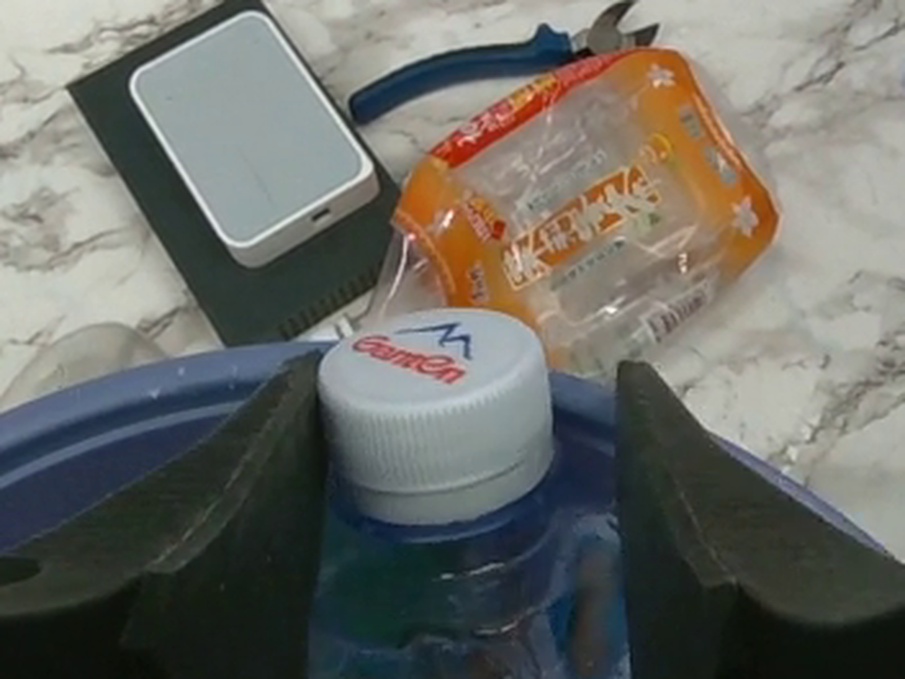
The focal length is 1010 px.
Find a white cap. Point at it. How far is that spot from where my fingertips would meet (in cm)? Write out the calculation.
Where the fingertips would meet: at (477, 384), depth ≈ 14.9 cm
White cap: at (438, 410), depth ≈ 12.5 cm
Ahead = object depth - fingertip depth = 12.5 - 14.9 = -2.4 cm
Right of the fingertips ≈ -0.4 cm
Down from the fingertips ≈ 0.0 cm
Straight-line distance = √(ahead² + right² + down²) = √((-2.4)² + (-0.4)² + 0.0²) = 2.4 cm
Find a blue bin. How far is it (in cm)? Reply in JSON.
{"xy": [37, 464], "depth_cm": 15.9}
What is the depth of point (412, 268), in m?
0.403
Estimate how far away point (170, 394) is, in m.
0.157
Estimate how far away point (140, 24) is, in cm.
51.0
